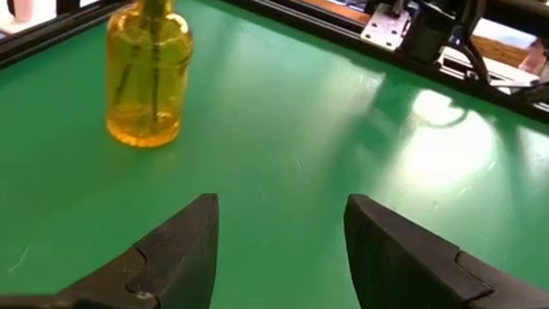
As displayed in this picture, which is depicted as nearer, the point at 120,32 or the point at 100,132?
the point at 120,32

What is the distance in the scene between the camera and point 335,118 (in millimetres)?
464

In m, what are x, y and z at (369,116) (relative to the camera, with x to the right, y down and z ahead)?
(0.105, -0.043, 0.486)

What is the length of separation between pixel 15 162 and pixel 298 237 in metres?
0.219

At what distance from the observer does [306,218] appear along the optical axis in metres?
0.340

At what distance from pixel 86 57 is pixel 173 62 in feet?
0.581

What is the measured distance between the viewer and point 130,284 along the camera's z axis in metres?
0.060

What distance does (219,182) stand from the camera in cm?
34.6

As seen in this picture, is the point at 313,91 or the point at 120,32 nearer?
the point at 120,32

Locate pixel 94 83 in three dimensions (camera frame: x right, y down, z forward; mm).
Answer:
(-176, -69, 403)

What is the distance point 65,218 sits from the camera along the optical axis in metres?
0.281

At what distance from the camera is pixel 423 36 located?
57.6cm

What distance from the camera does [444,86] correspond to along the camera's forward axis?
0.599 metres

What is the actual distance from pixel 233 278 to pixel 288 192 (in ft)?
0.324

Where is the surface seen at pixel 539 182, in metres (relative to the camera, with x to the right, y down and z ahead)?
(0.279, 0.029, 0.470)

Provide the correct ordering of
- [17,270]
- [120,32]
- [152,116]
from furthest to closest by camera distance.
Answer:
[152,116], [120,32], [17,270]

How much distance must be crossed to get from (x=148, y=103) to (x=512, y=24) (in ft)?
2.734

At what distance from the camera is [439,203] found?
39.8 cm

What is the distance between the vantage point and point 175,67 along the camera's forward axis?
0.318 metres

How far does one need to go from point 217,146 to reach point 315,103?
0.480ft

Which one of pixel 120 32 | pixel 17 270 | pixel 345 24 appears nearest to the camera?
pixel 17 270

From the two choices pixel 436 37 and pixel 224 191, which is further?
pixel 436 37

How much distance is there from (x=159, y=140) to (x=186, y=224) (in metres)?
0.285
